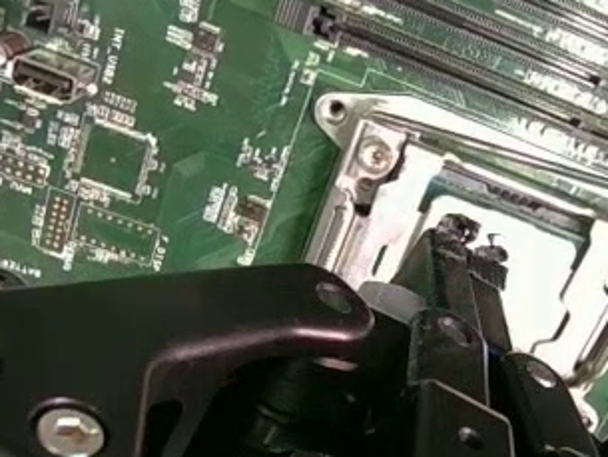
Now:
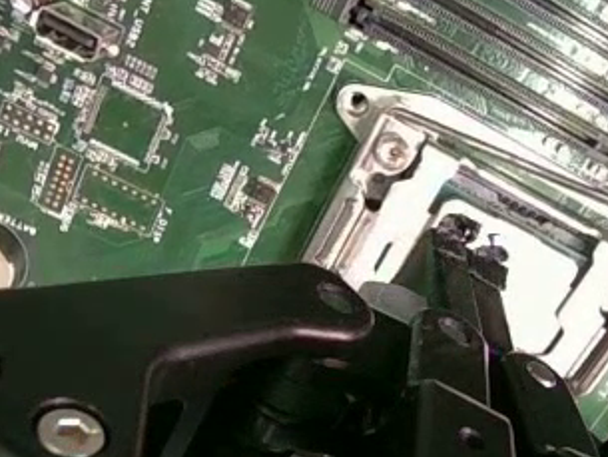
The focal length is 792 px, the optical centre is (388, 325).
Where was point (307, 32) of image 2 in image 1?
[278, 48]
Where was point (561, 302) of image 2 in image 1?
[563, 285]
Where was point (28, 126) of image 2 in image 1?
[21, 172]
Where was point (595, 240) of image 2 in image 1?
[590, 219]
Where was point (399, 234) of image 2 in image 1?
[393, 236]
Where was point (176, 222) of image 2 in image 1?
[174, 249]
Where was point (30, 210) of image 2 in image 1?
[33, 253]
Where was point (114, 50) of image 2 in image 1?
[93, 89]
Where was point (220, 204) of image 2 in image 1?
[214, 226]
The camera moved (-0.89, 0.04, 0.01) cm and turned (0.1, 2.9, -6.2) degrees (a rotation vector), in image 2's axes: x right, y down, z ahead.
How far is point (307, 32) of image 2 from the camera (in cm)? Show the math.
In image 1: (278, 48)
Lens distortion: small
With the camera's turn undone = (278, 48) rotated by (-0.1, -2.9, 6.2) degrees = (268, 35)
Parallax in x = 268 − 307 = -39 px
Pixels from centre = 268 − 388 = -120 px
Depth = (focal length × move right − pixels from centre × move ahead) / parallax = (792 × (-0.89) − (-120) × 0.01) / (-39) = (-704.88 − (-1.2)) / (-39) = -703.68 / (-39) = 18.0 cm
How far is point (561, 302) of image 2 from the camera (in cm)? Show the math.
In image 1: (563, 285)
Lens distortion: small
With the camera's turn undone = (563, 285) rotated by (-0.1, -2.9, 6.2) degrees = (525, 304)
Parallax in x = 525 − 561 = -36 px
Pixels from centre = 525 − 388 = 137 px
Depth = (focal length × move right − pixels from centre × move ahead) / parallax = (792 × (-0.89) − 137 × 0.01) / (-36) = (-704.88 − 1.37) / (-36) = -706.25 / (-36) = 19.6 cm
